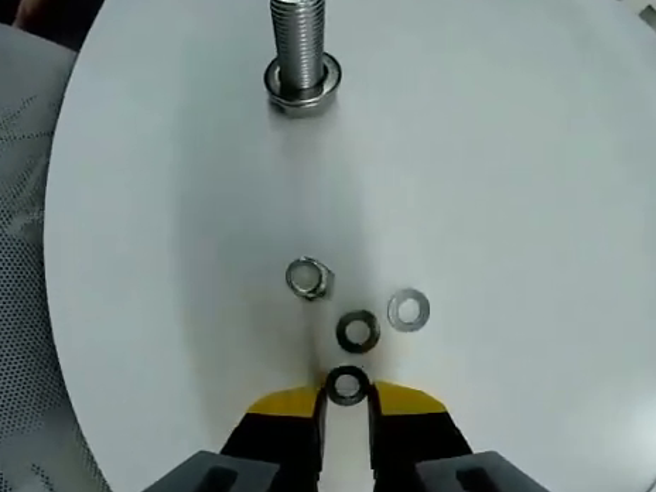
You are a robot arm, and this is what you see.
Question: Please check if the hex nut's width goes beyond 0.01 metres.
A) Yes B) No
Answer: A) Yes

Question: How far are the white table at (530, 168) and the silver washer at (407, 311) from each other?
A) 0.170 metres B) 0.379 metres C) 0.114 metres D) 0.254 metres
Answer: C) 0.114 metres

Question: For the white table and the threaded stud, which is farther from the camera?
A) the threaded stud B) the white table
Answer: B) the white table

